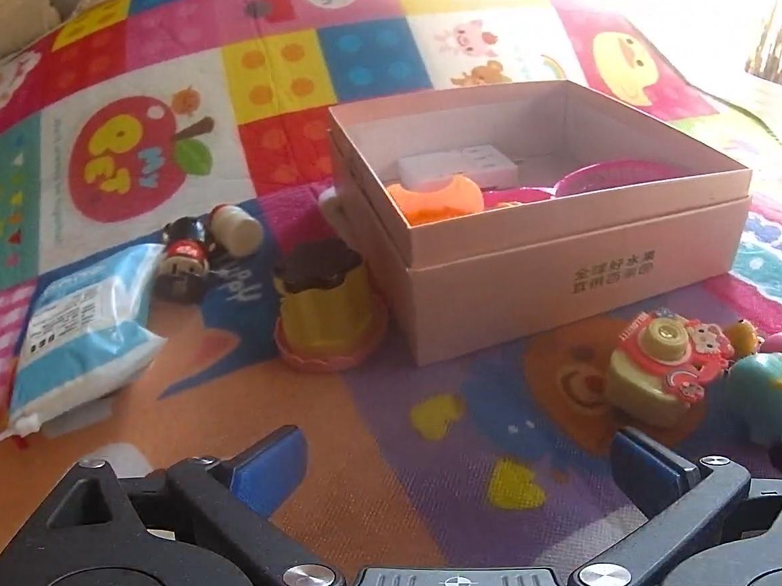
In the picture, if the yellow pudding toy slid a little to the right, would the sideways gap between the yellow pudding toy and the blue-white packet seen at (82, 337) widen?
yes
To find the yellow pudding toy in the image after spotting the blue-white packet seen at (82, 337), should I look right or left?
right
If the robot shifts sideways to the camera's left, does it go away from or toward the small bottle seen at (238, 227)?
toward
